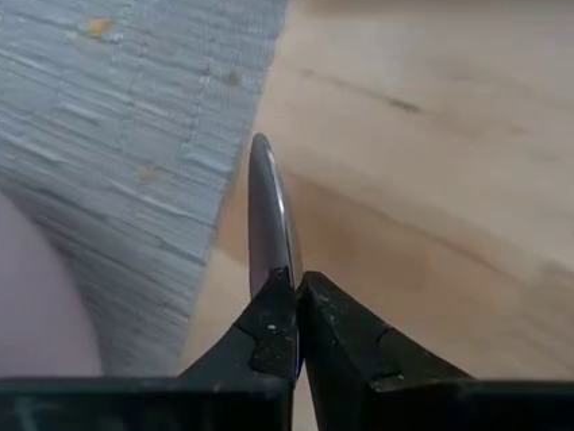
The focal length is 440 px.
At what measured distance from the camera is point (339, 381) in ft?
0.23

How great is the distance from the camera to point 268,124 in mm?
138

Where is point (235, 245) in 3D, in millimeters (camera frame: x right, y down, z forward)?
(-18, 10, 147)

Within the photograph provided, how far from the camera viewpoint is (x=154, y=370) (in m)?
0.16

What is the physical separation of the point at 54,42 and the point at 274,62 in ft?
0.28

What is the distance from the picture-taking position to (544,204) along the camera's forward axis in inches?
4.74

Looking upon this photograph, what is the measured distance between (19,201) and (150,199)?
0.06 meters

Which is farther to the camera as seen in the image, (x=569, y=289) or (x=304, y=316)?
(x=569, y=289)

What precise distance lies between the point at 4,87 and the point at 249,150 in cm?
10.7

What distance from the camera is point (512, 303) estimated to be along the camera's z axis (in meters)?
0.13

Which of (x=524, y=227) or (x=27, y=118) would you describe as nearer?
(x=524, y=227)

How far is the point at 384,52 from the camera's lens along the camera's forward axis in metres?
0.13

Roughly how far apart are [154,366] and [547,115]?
0.15 m

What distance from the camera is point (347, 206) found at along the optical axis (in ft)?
0.44

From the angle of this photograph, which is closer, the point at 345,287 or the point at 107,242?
the point at 345,287

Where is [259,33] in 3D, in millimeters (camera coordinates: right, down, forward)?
(-9, -56, 135)

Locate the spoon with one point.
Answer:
(270, 226)

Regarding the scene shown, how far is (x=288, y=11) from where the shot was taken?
13.1 cm
